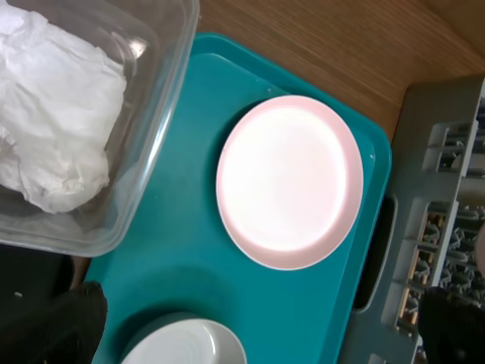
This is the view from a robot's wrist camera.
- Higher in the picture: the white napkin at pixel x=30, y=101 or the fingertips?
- the white napkin at pixel x=30, y=101
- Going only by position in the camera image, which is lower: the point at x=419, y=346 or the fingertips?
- the point at x=419, y=346
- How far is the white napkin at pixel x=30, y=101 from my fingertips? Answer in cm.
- approx 23.2 cm
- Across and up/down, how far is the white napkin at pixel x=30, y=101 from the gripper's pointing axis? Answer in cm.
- left 16.5 cm, then up 2.3 cm
